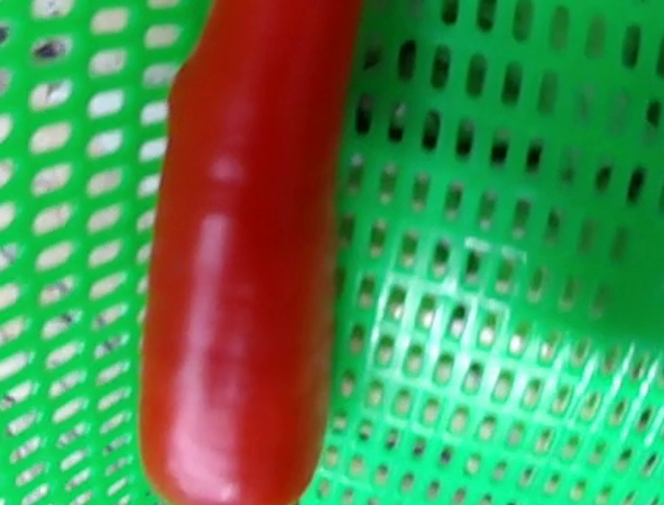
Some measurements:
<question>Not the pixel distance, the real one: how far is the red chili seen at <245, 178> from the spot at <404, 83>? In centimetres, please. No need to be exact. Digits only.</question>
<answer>4</answer>
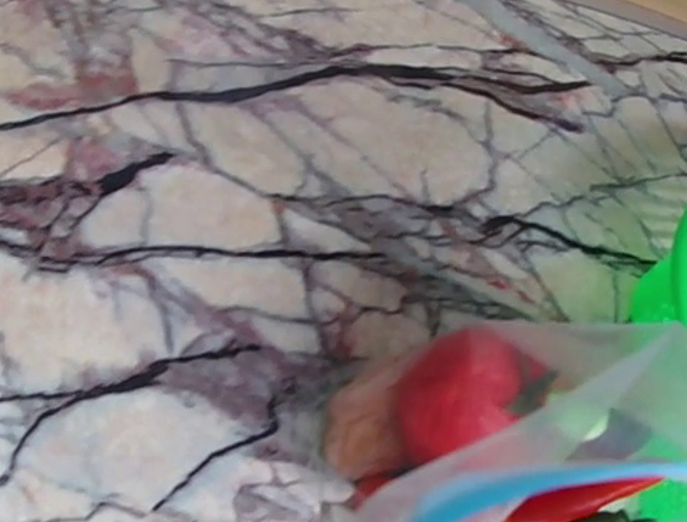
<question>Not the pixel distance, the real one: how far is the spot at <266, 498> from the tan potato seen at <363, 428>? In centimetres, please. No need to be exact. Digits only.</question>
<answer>7</answer>
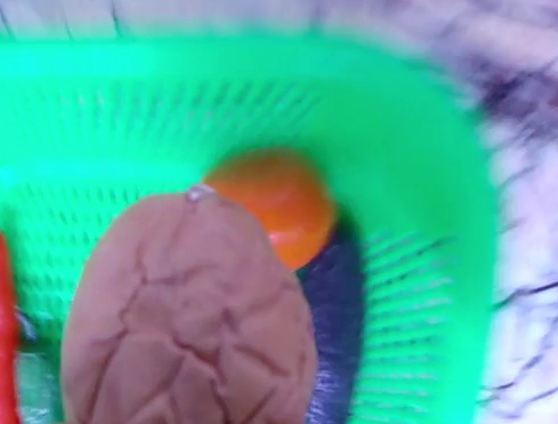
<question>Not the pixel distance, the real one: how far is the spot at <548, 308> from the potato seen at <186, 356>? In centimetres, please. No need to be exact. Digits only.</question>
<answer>27</answer>
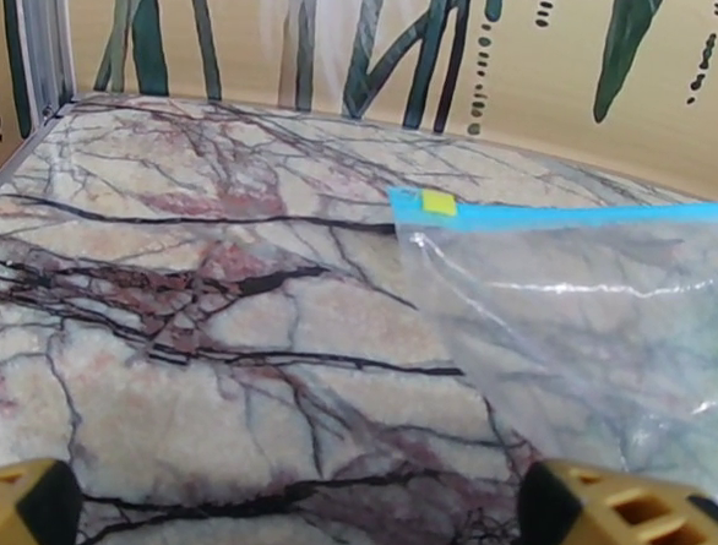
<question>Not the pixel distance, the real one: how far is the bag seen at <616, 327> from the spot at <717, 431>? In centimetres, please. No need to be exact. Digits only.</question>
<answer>10</answer>
